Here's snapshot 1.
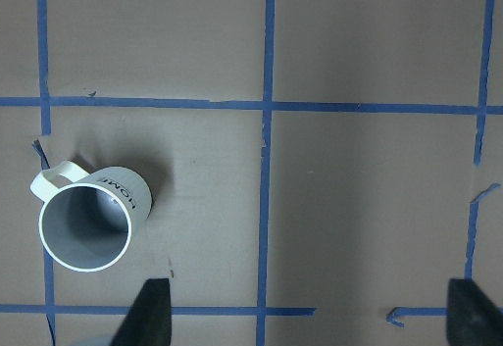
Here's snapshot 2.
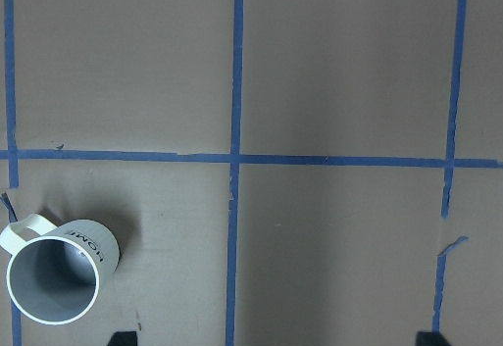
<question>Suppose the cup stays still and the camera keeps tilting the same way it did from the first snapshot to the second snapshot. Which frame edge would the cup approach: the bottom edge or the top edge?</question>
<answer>The bottom edge</answer>
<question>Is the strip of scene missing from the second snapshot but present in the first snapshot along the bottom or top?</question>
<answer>Bottom</answer>
